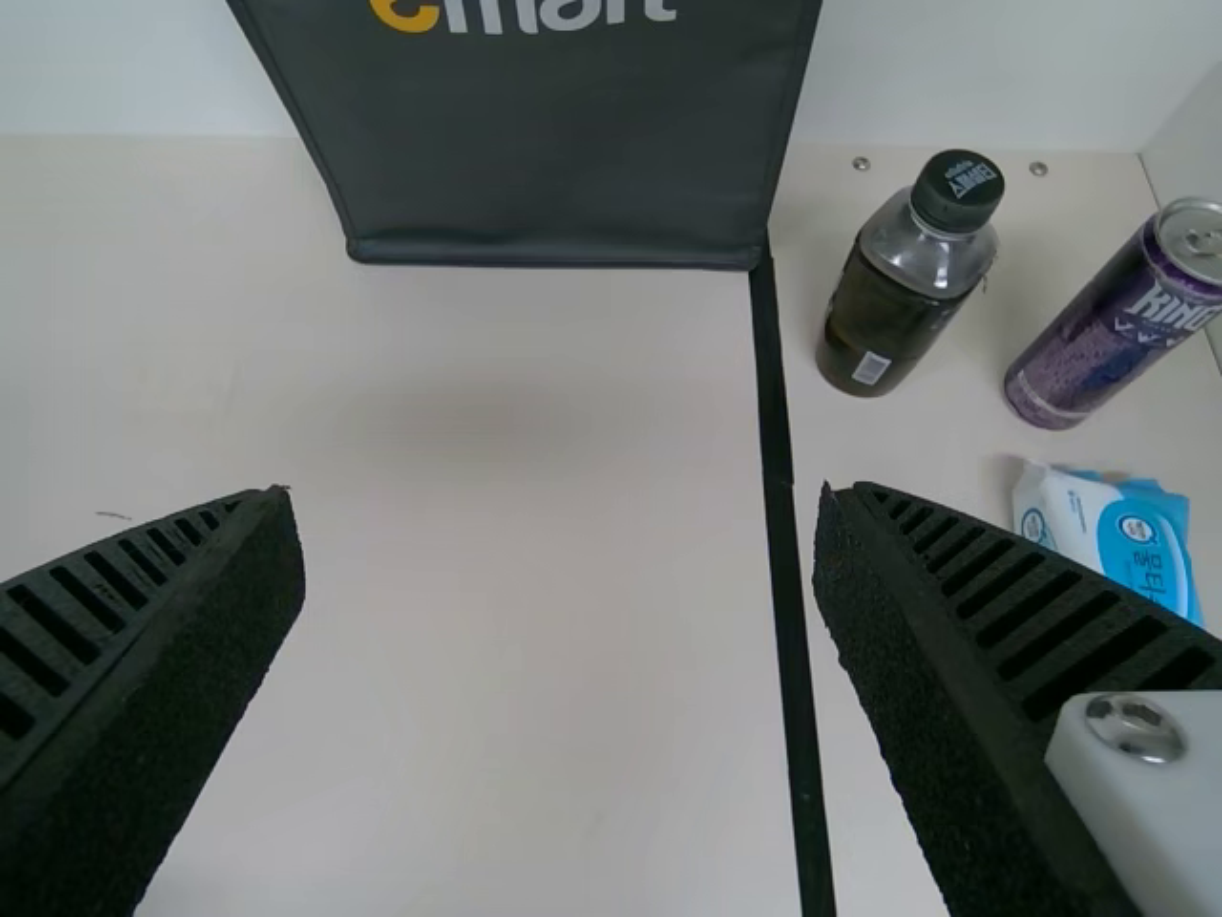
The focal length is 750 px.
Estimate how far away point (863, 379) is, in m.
0.48
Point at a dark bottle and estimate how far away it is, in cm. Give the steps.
Pixel: (907, 277)
Opposite edges: (859, 233), (959, 309)
Size in pixels = sqrt((959 - 859)^2 + (309 - 233)^2) = 126 px
True size ≈ 6.9 cm
Distance = focal length * true size / size in pixels = 750 * 6.9 / 126 = 41.1 cm
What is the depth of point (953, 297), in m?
0.40
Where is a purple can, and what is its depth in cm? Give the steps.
Pixel: (1127, 316)
Opposite edges: (1090, 282), (1165, 353)
Size in pixels = sqrt((1165 - 1090)^2 + (353 - 282)^2) = 103 px
True size ≈ 5.5 cm
Distance = focal length * true size / size in pixels = 750 * 5.5 / 103 = 40.0 cm
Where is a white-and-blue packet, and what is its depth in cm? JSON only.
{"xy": [1112, 539], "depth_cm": 42.1}
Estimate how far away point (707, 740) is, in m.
0.41
